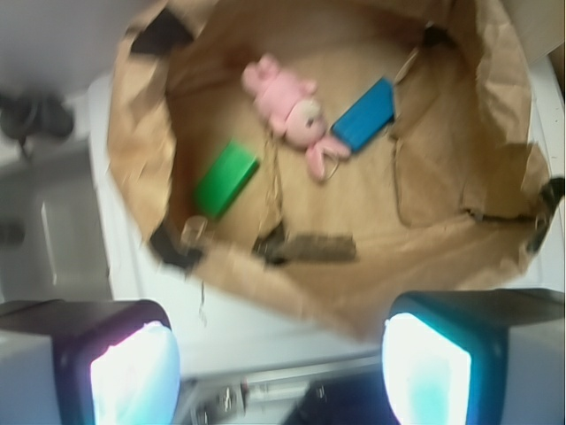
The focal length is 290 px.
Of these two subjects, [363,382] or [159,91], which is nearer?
[159,91]

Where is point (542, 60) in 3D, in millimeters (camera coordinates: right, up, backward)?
(257, 146, -237)

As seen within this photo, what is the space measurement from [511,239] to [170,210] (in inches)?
7.10

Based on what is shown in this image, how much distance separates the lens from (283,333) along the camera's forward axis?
0.25 meters

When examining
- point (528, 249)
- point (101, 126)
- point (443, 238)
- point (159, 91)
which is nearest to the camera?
point (528, 249)

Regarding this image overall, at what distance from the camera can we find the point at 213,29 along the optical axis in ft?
0.70

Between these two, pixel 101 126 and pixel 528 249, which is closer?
pixel 528 249

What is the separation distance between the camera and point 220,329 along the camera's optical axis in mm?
258

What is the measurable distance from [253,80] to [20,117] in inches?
8.72

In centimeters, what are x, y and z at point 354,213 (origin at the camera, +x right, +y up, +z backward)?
(7.3, 0.3, -24.9)

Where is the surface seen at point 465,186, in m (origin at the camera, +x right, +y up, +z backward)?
(0.165, 0.025, -0.236)

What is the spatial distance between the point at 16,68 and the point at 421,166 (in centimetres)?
35.9

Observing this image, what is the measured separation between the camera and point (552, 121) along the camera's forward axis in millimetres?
237

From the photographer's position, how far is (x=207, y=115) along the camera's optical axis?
0.26 metres

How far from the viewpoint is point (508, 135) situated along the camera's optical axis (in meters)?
0.15

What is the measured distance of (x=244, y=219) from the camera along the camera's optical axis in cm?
25.3

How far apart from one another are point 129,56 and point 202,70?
11.0cm

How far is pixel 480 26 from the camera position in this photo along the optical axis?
0.478ft

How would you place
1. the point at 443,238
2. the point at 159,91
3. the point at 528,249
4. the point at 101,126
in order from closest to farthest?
the point at 528,249
the point at 159,91
the point at 443,238
the point at 101,126

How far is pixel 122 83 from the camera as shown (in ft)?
0.49

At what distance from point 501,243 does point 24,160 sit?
1.353ft

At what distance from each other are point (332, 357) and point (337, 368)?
0.01 metres
